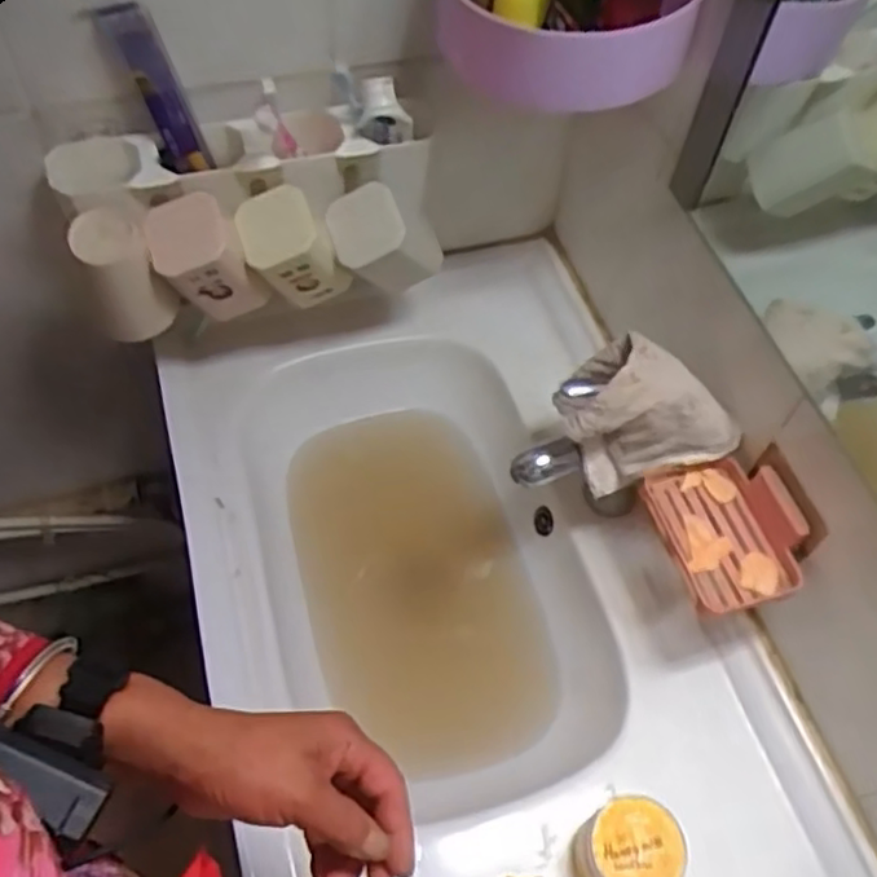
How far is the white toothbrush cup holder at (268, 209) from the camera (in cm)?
72.2
